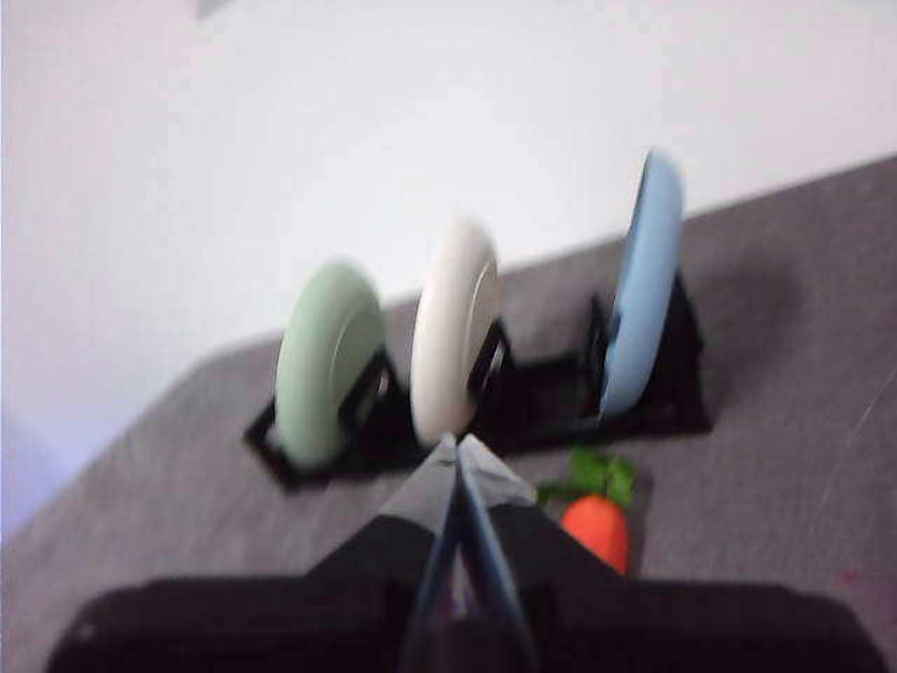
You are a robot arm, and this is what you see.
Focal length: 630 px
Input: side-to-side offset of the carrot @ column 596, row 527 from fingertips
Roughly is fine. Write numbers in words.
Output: right eight centimetres
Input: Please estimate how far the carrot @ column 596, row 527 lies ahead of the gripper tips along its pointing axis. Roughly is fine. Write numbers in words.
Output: nineteen centimetres
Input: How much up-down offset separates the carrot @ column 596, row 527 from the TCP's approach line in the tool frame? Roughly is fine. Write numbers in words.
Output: down seventeen centimetres
